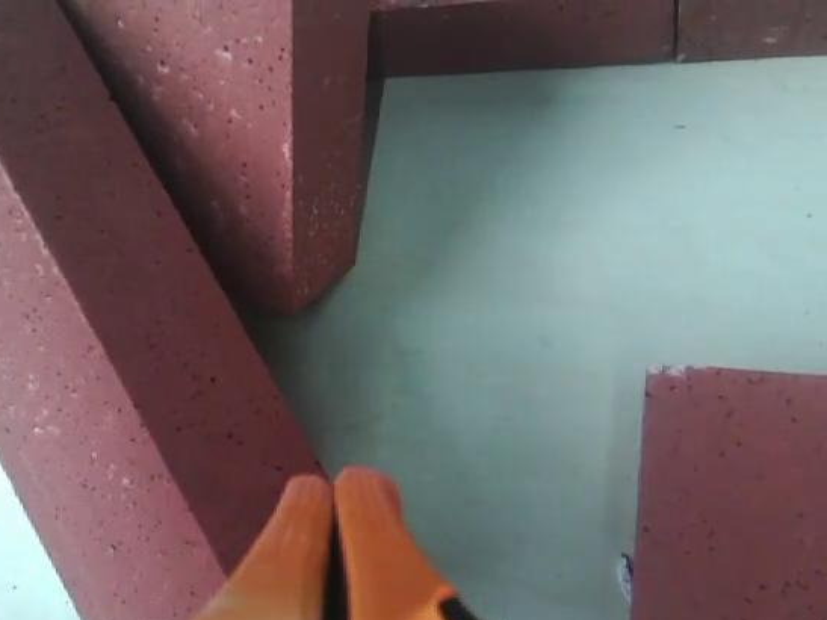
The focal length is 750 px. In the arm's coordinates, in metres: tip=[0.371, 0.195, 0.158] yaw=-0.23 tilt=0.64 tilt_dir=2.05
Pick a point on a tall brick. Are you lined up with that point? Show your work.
Tall brick: pixel (241, 94)
Spot straight below the gripper: (531, 468)
Offset right in the image: about -0.069 m
Offset up in the image: about 0.116 m
Image right, in the arm's axes = (cos(yaw), sin(yaw)) = (cos(-0.23), sin(-0.23)) = (0.974, -0.228)
Image up, in the arm's axes = (-sin(yaw), cos(yaw)) = (0.228, 0.974)
Move = offset right * image right + offset up * image up = -0.069 * (0.974, -0.228) + 0.116 * (0.228, 0.974) = (-0.041, 0.129) m
Goal = tip + move = (0.371, 0.195) + (-0.041, 0.129) = (0.330, 0.324) m
Length of the move = sqrt((-0.041)^2 + 0.129^2) = 0.135 m
Lined up (within 0.02 m)? 0.135 >= 0.02, so no
